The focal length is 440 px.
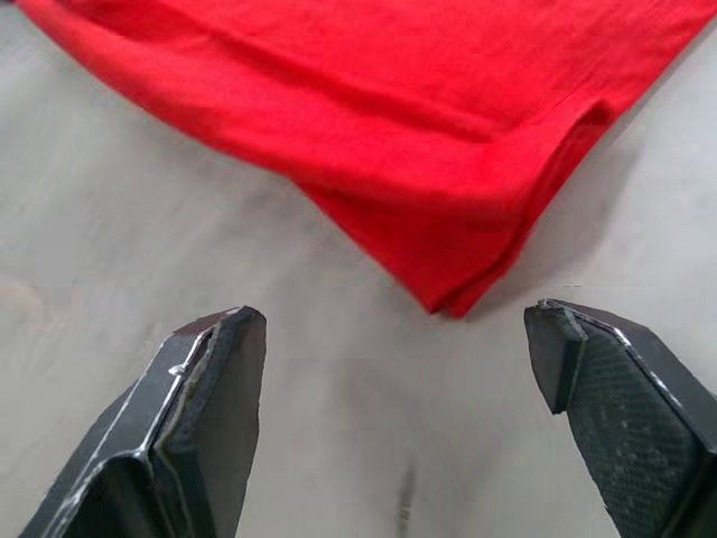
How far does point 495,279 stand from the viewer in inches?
4.70

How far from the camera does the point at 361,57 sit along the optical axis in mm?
171

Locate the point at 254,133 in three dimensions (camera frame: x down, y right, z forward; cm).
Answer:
(-4.8, -3.7, 15.7)

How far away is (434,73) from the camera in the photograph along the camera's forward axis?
0.520ft

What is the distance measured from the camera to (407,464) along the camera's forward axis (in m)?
0.109

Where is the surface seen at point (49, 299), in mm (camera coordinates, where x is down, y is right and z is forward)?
(11, -112, 158)

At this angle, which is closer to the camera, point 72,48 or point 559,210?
point 559,210

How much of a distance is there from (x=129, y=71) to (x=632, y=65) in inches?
7.84

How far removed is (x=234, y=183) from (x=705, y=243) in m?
0.145

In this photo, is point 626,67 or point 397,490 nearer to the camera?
point 397,490

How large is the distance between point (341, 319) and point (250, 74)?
11.7 centimetres

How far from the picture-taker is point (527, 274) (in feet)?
0.399

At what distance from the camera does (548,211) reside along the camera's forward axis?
123 millimetres

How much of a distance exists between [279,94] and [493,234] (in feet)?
0.341

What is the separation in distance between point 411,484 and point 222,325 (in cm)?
6.4

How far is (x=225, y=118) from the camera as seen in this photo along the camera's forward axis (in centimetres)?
16.3

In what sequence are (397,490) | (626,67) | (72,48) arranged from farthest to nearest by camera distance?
(72,48)
(626,67)
(397,490)

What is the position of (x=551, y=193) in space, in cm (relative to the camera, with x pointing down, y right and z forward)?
(-2.1, 5.5, 12.3)

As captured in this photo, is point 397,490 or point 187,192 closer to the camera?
point 397,490

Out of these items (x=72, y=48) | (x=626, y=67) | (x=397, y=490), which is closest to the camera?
(x=397, y=490)

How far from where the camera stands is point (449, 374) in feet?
0.386

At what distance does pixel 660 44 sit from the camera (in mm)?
146
